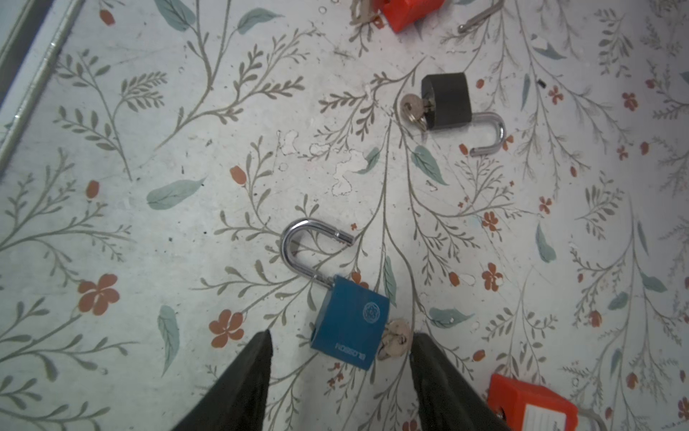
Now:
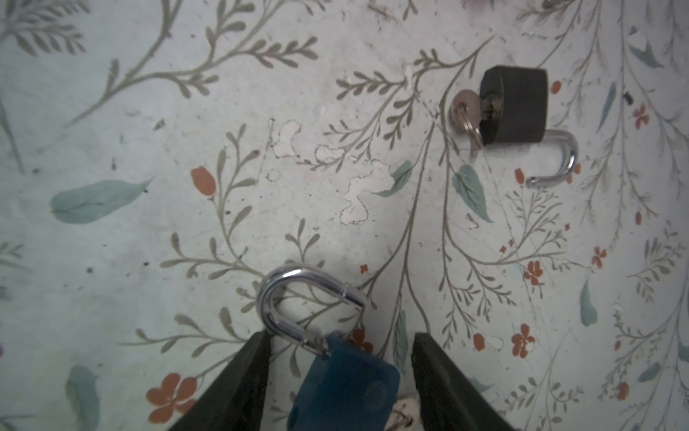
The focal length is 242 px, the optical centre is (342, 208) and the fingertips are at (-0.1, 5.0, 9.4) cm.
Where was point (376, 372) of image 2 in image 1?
[370, 295]
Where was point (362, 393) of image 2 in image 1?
[360, 310]
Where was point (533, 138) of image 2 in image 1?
[464, 120]
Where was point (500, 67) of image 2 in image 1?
[429, 75]
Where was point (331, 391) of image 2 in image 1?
[336, 310]
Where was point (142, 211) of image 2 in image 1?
[201, 198]
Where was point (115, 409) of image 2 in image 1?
[189, 336]
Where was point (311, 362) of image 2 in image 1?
[323, 298]
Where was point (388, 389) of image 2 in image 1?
[381, 308]
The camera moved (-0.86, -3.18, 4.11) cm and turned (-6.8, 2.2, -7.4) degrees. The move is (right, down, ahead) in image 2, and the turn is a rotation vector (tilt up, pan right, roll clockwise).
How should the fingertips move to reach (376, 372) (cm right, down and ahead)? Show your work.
Same point in image 1: (370, 295)
Lens distortion: small
With the camera's turn undone = (370, 295) rotated by (6.8, -2.2, 7.4) degrees = (351, 266)
Parallax in y = 266 − 372 = -106 px
Pixels from centre = 266 − 208 = 58 px
Depth = (focal length × move down − pixels from centre × move ahead) / parallax = (242 × (-3.18) − 58 × 4.11) / (-106) = (-769.56 − 238.38) / (-106) = -1007.94 / (-106) = 9.5 cm
Right of the camera ≈ 1.4 cm
Down from the camera ≈ 6.1 cm
Offset = (right, down, depth) − fingertips = (1.4, 6.1, 9.5) − (-0.1, 5.0, 9.4) = (1.5, 1.1, 0.1) cm
Between the fingers? yes
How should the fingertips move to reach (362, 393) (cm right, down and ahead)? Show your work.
Same point in image 1: (360, 310)
Lens distortion: small
With the camera's turn undone = (360, 310) rotated by (6.8, -2.2, 7.4) degrees = (339, 278)
Parallax in y = 278 − 393 = -115 px
Pixels from centre = 278 − 208 = 70 px
Depth = (focal length × move down − pixels from centre × move ahead) / parallax = (242 × (-3.18) − 70 × 4.11) / (-115) = (-769.56 − 287.7) / (-115) = -1057.26 / (-115) = 9.2 cm
Right of the camera ≈ 0.8 cm
Down from the camera ≈ 6.6 cm
Offset = (right, down, depth) − fingertips = (0.8, 6.6, 9.2) − (-0.1, 5.0, 9.4) = (0.9, 1.6, -0.2) cm
Between the fingers? maybe
